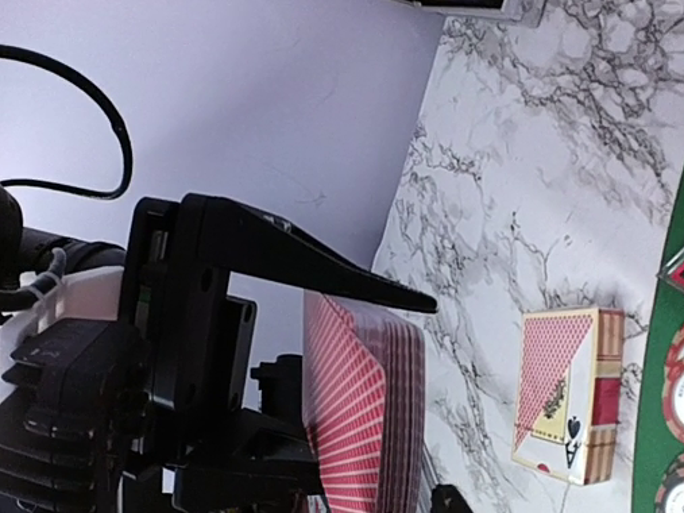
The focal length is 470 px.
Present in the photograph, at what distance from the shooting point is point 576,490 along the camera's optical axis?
0.700ft

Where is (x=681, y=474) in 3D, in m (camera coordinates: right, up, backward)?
(0.143, -0.091, -0.144)

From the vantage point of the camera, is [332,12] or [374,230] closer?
[332,12]

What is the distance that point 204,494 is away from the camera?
139 mm

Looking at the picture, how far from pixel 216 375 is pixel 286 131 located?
16.99 inches

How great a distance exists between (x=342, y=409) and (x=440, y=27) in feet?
1.735

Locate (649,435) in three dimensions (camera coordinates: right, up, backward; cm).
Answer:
(14.4, -8.4, -17.4)

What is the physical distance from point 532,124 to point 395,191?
32.2cm

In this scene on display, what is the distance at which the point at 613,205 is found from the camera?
22.4 centimetres

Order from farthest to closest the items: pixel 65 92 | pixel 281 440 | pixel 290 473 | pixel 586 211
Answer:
pixel 65 92 → pixel 586 211 → pixel 281 440 → pixel 290 473

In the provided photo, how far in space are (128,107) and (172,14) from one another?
0.122 metres

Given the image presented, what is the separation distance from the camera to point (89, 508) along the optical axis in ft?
0.211

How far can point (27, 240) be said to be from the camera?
0.167 m

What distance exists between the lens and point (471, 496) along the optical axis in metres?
0.313

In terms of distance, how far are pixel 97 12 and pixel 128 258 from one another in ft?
1.529

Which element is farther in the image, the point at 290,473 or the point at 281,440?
the point at 281,440

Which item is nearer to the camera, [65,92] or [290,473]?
[290,473]

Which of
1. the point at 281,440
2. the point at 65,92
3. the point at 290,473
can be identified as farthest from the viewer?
the point at 65,92

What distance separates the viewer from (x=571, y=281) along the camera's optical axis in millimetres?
251

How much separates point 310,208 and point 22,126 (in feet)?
1.324

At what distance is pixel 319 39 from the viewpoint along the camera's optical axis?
0.510 meters

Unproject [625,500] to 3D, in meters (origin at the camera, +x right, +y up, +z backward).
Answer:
(0.140, -0.121, -0.179)

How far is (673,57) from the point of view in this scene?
0.181 m
